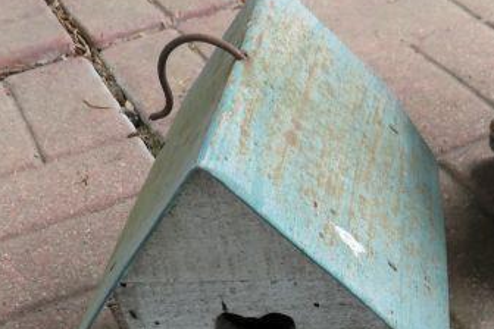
depth to the birdhouse at (281, 240) (m) = 0.72
the blue metal roof at (309, 169) camera distance (m) = 0.75
